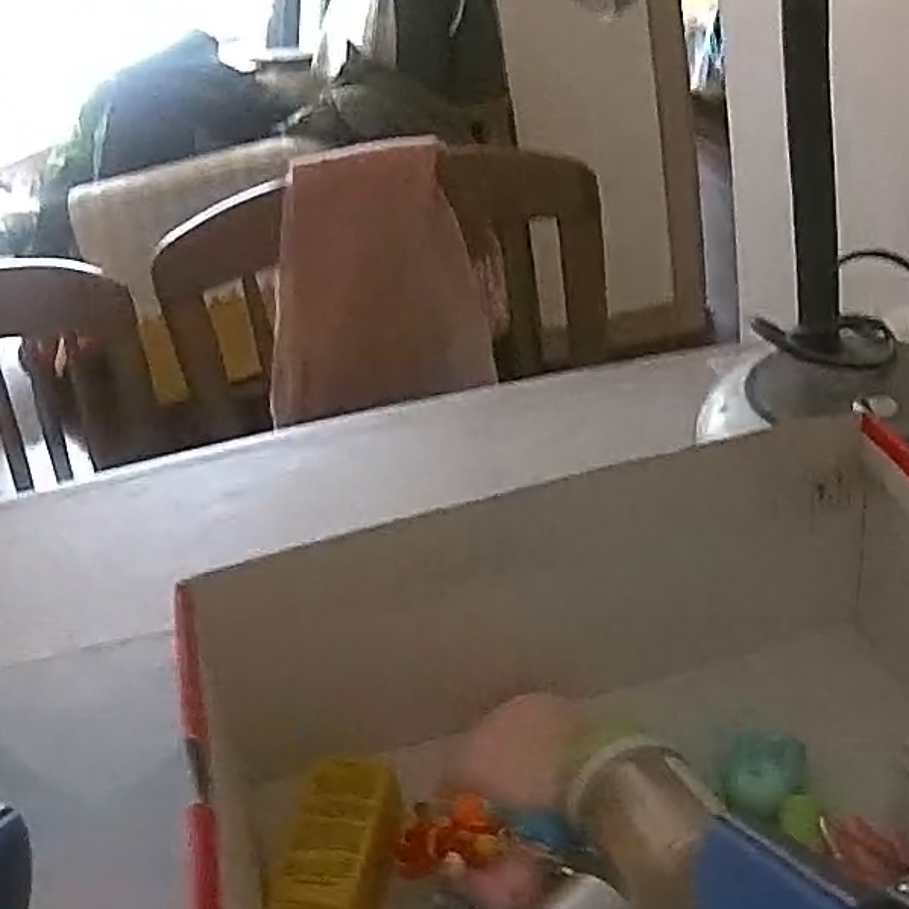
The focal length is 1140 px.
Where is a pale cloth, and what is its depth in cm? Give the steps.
Position in the image: (380, 305)
Edges: (278, 294), (470, 255)
Apparent size = sqrt((470 - 278)**2 + (294 - 255)**2) = 196 px
Real size ~ 19.4 cm
Depth = focal length * real size / apparent size = 1140 * 19.4 / 196 = 112.8 cm
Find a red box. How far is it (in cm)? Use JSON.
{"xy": [802, 580], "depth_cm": 46.0}
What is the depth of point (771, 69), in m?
0.967
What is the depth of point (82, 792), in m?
0.486
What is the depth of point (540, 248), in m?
1.192
